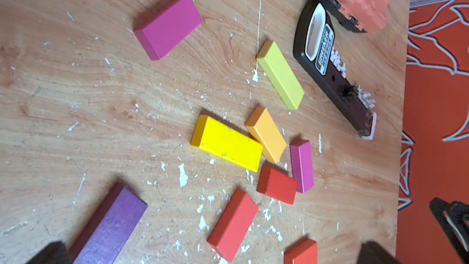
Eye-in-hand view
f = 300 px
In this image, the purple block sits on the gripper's left.
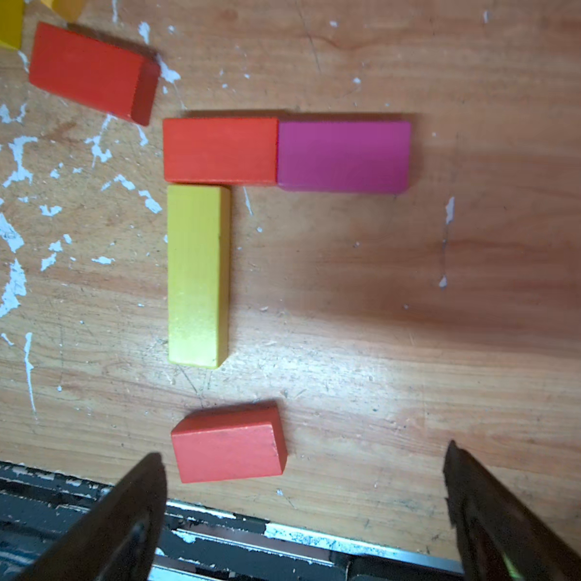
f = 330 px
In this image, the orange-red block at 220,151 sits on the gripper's left.
